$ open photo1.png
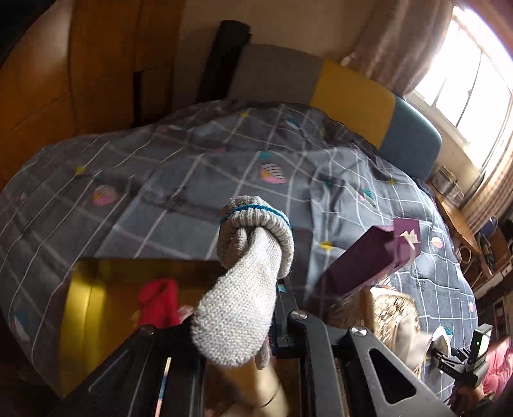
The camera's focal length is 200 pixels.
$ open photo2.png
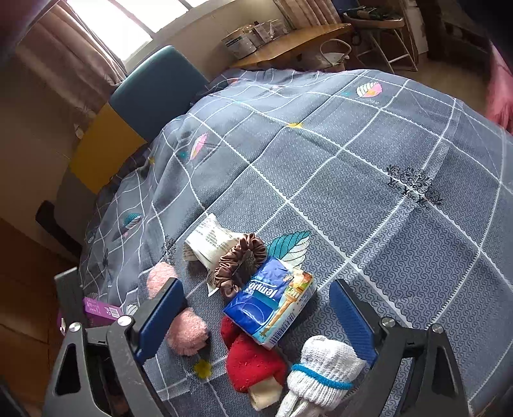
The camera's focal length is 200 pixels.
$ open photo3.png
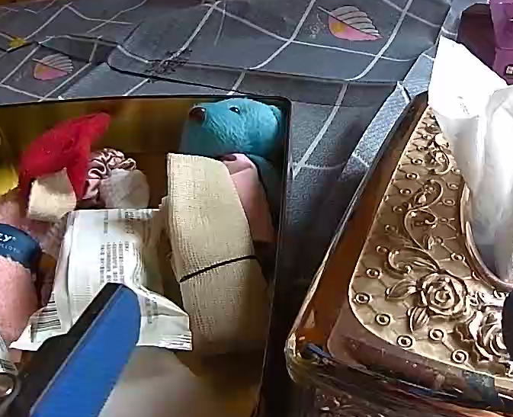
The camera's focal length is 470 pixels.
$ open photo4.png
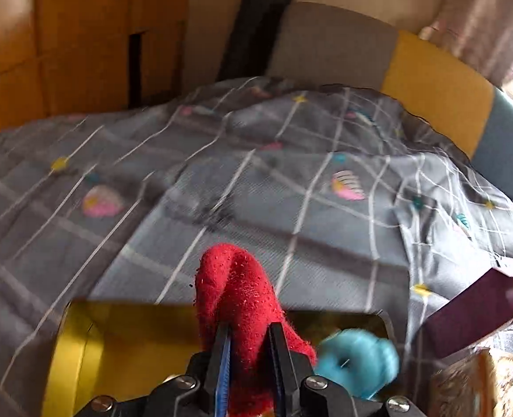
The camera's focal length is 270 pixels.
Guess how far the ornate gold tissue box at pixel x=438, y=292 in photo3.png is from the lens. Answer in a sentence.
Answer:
Along the camera's viewing axis, the ornate gold tissue box at pixel x=438, y=292 in photo3.png is 13.7 cm out.
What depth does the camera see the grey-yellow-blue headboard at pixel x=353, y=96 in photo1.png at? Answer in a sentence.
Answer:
The range from the camera to the grey-yellow-blue headboard at pixel x=353, y=96 in photo1.png is 66.5 cm.
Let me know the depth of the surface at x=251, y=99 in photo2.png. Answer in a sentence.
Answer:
The camera is separated from the surface at x=251, y=99 in photo2.png by 43.8 cm.
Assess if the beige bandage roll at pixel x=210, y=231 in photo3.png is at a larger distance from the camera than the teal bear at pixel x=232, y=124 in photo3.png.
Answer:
no
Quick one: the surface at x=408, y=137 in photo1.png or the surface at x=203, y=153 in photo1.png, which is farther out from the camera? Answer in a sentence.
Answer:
From the camera's viewpoint, the farther of the surface at x=203, y=153 in photo1.png and the surface at x=408, y=137 in photo1.png is the surface at x=408, y=137 in photo1.png.
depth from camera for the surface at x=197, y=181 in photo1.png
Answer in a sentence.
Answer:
The distance between the lens and the surface at x=197, y=181 in photo1.png is 38.1 cm.
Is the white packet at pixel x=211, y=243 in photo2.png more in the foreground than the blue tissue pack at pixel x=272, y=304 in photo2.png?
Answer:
no
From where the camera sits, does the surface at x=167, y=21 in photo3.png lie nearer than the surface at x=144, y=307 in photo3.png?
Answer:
no
